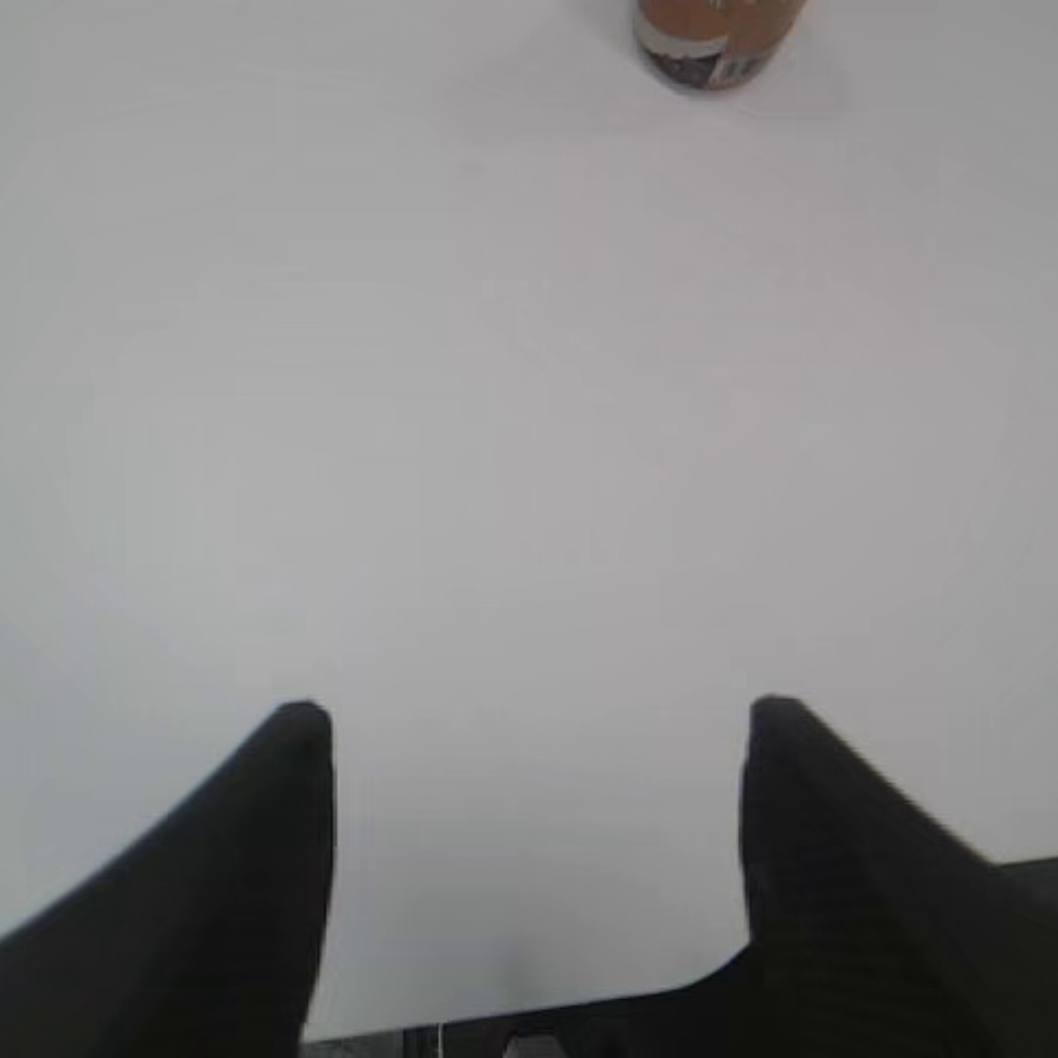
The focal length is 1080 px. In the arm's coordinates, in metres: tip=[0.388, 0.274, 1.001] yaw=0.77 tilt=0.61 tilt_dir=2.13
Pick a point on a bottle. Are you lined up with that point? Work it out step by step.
Bottle: pixel (706, 45)
Going straight down, the gripper lands at: (421, 754)
Error right in the image ~ 0.090 m
Error up in the image ~ 0.239 m
Image right, in the arm's axes = (cos(yaw), sin(yaw)) = (cos(0.77), sin(0.77)) = (0.718, 0.696)
Image up, in the arm's axes = (-sin(yaw), cos(yaw)) = (-0.696, 0.718)
Move = error right * image right + error up * image up = 0.090 * (0.718, 0.696) + 0.239 * (-0.696, 0.718) = (-0.102, 0.234) m
Target = tip + move = (0.388, 0.274) + (-0.102, 0.234) = (0.286, 0.508) m
Length of the move = sqrt((-0.102)**2 + 0.234**2) = 0.255 m
Lined up (within 0.02 m)? 0.255 >= 0.02, so no
